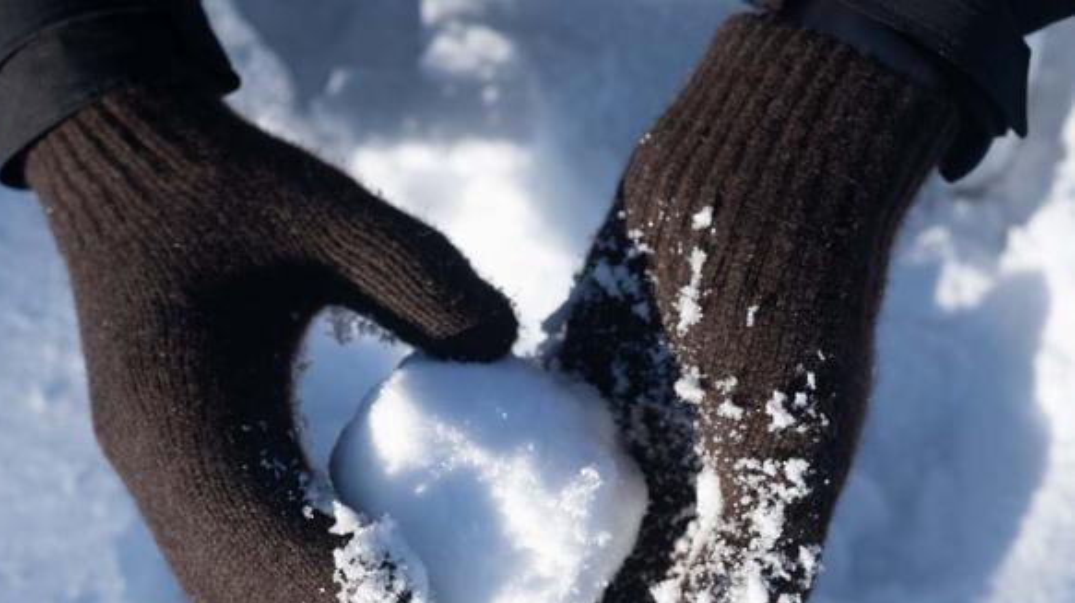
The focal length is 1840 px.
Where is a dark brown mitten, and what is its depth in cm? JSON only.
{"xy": [732, 353], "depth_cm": 49.7}
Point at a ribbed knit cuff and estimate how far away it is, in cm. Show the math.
Location: (793, 141)
Endpoints: (635, 163), (956, 126)
Apparent size = √((956 − 635)² + (163 − 126)²) = 323 px
Actual size ≈ 9.0 cm
Distance from the camera = focal length × actual size ÷ apparent size = 1840 × 9.0 ÷ 323 = 51.3 cm
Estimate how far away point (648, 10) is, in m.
0.672
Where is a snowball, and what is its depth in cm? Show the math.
Location: (496, 489)
Endpoints: (371, 393), (607, 581)
Apparent size = √((607 − 371)² + (581 − 393)²) = 302 px
Actual size ≈ 8.3 cm
Distance from the camera = focal length × actual size ÷ apparent size = 1840 × 8.3 ÷ 302 = 50.6 cm
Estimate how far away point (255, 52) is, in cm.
66.8
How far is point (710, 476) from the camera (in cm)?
50.6
